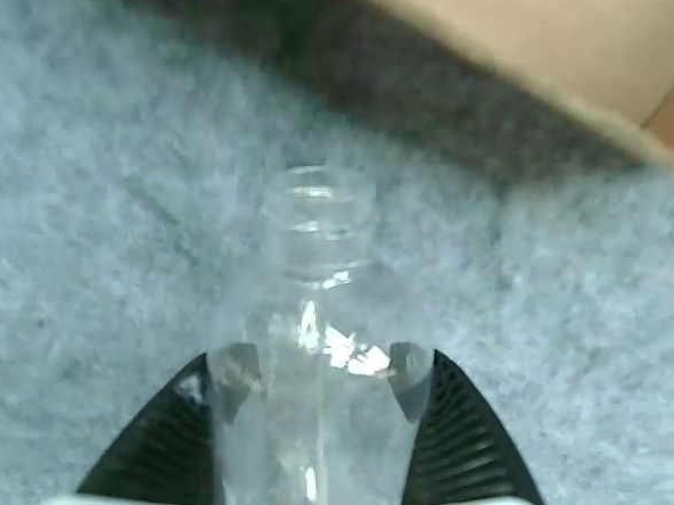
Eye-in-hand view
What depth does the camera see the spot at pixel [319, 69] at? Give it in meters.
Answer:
0.114m
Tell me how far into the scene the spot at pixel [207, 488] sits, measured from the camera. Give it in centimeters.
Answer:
8.4cm
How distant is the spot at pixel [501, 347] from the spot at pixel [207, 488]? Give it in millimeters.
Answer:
83mm
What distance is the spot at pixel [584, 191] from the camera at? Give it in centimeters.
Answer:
12.1cm
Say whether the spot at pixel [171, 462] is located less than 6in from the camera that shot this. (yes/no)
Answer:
yes
